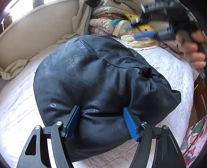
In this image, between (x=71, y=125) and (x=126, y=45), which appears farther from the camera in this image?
(x=126, y=45)

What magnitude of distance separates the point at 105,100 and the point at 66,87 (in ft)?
0.194

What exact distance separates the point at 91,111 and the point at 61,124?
0.042 m

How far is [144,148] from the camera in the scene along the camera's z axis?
3.9cm

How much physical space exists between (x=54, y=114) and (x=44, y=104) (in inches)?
1.03

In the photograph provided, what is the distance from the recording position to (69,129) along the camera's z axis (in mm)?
67

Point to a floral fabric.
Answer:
(193,139)

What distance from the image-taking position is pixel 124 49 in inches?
5.52

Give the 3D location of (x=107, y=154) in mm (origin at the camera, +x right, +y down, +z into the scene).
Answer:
(15, 157, 136)

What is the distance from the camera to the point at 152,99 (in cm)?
8.9

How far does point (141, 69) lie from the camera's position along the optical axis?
10.2 cm

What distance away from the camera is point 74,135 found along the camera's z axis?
0.082 m

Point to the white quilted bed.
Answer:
(19, 103)

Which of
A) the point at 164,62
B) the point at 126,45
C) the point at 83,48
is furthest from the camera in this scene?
the point at 126,45

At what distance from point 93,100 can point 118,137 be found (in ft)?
0.186

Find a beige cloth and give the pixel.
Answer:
(14,68)

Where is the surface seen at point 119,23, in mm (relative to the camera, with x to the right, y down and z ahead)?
(149, -519, 475)

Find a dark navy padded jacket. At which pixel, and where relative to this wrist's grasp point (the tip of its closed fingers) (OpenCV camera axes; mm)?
(98, 80), offset (-3, -45, -23)

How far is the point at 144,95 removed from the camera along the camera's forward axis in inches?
3.54

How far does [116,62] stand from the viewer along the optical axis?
11.6 cm

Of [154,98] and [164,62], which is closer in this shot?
[154,98]
